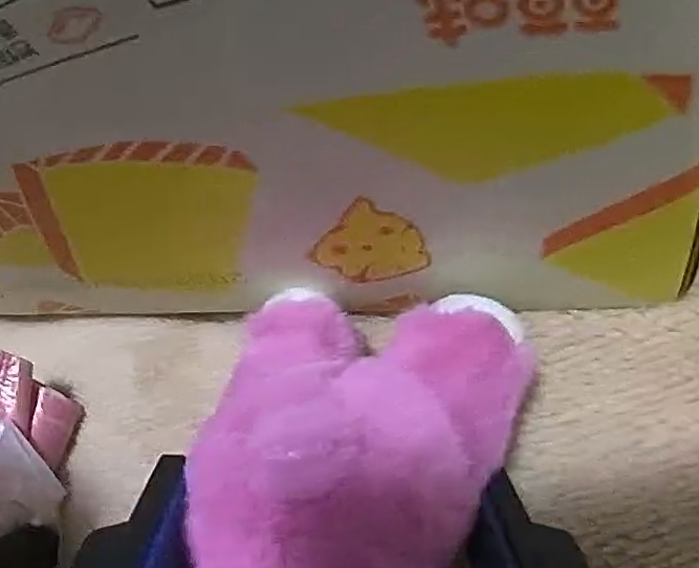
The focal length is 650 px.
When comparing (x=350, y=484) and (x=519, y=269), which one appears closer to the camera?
(x=350, y=484)

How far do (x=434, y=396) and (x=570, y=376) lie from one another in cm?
3.9

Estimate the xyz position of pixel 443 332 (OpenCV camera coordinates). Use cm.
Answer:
(1.6, 0.8, 11.0)

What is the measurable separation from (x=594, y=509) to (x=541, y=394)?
0.084 feet

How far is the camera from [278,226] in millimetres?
117

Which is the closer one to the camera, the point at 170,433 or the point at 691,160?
the point at 691,160

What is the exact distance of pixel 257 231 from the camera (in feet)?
0.39

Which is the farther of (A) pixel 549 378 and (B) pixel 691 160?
(A) pixel 549 378

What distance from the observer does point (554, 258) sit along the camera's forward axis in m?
0.12

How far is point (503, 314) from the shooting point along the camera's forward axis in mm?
114

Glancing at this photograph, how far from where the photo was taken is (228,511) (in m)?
0.09

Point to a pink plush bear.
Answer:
(332, 534)

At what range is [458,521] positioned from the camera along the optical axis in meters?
0.09

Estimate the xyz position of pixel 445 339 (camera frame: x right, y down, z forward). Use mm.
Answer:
(16, 9, 110)

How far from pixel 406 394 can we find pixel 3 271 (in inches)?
4.60

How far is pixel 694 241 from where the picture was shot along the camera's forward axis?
105mm

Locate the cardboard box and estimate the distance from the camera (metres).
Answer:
(332, 83), 0.084 metres

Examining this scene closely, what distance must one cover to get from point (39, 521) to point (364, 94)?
0.423 ft

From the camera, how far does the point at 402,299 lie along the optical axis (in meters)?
0.14
